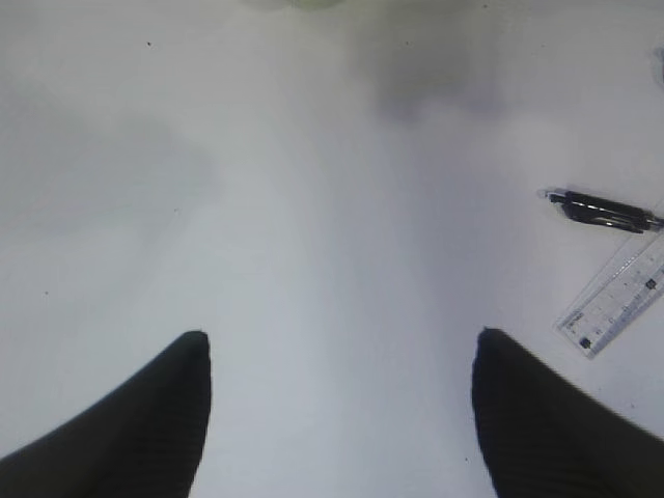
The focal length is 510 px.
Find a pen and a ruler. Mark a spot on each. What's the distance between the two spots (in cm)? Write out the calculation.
Pen: pixel (602, 211), depth ≈ 29.5 cm
Ruler: pixel (621, 301), depth ≈ 30.3 cm
Difference in the image plane ≈ 5.5 cm
Depth difference = 30.3 − 29.5 = 0.8 cm
Total distance = √(difference in the image plane² + depth difference²) = √(5.5² + 0.8²) = 5.6 cm
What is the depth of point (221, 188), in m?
0.30
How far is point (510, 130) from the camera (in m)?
0.30
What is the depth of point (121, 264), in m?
0.30
